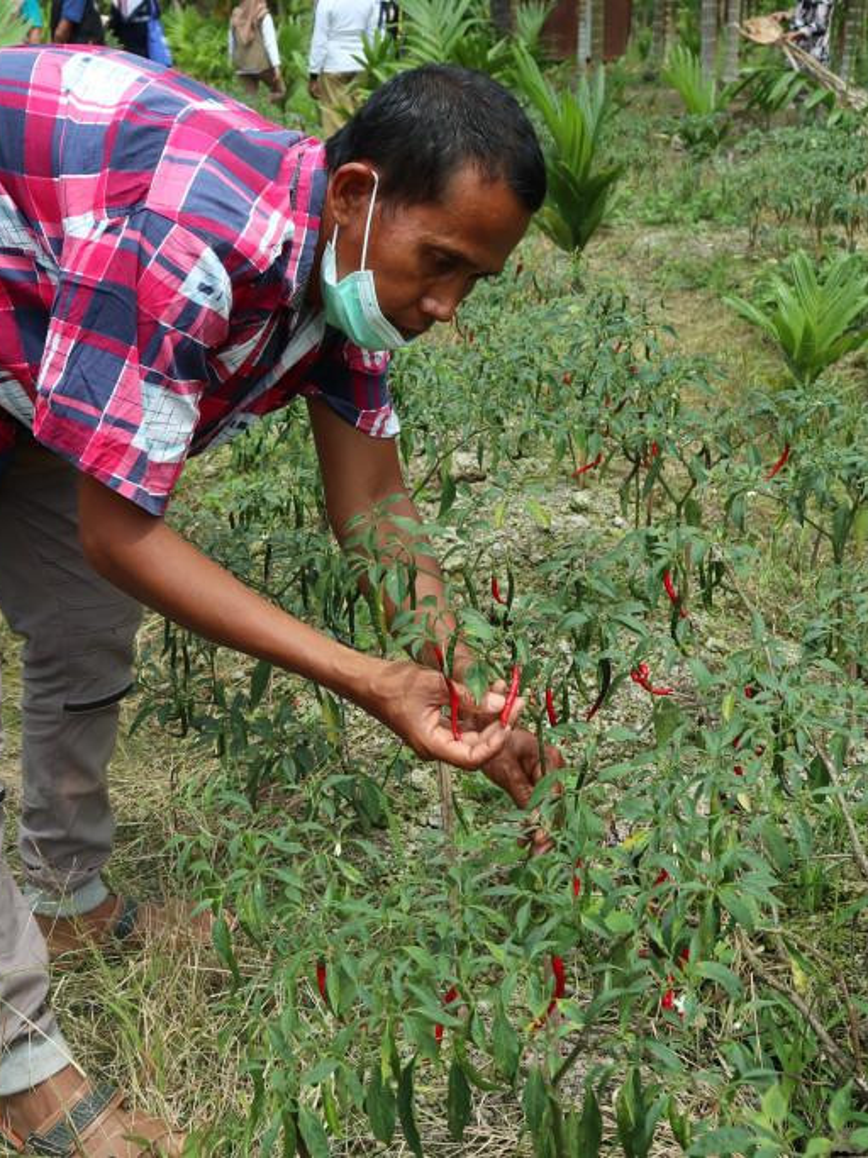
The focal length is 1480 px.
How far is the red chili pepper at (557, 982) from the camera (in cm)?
148.2
